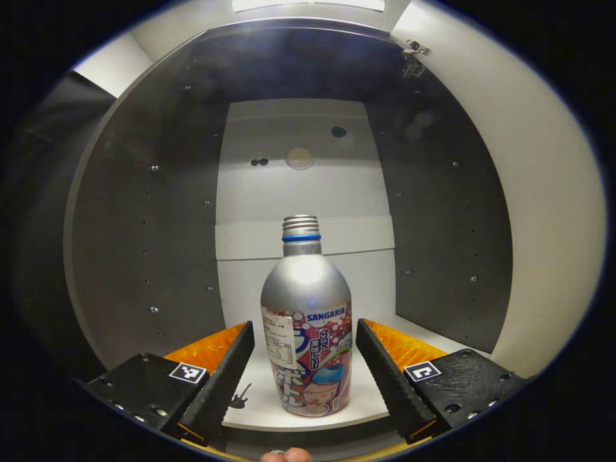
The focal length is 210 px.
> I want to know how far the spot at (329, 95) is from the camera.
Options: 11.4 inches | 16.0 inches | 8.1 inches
16.0 inches
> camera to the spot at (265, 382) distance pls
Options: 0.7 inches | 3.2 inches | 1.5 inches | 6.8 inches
6.8 inches
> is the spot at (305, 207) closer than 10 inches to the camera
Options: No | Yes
No
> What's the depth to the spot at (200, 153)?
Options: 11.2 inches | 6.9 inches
11.2 inches
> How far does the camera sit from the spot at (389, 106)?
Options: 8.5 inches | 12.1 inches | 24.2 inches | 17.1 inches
12.1 inches
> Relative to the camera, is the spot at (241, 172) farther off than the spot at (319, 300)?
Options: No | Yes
Yes
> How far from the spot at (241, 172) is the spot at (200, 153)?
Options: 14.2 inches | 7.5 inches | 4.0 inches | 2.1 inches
4.0 inches
